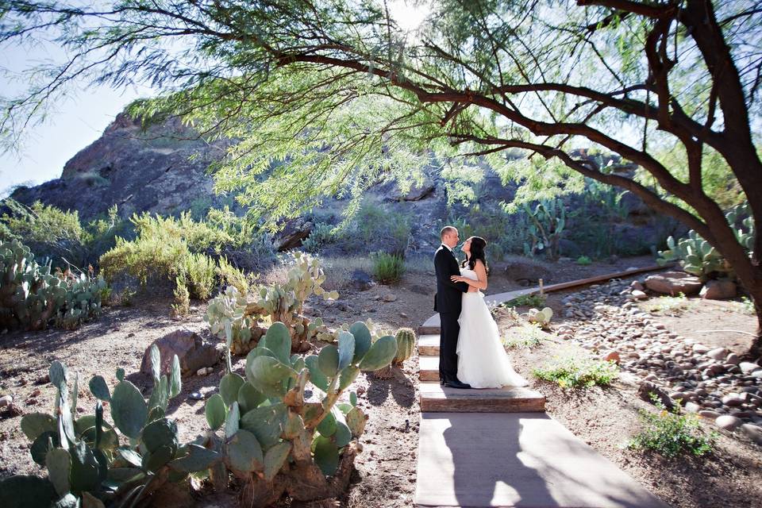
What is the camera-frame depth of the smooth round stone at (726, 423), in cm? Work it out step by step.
Edges: (715, 418), (741, 425)
Physical span across the line of sight ~ 22.7 cm
Span in pixels = sqrt((741 - 715)**2 + (425 - 418)**2) = 27 px
Focal length ~ 470 px
Depth = focal length * physical span / span in pixels = 470 * 22.7 / 27 = 395.1 cm
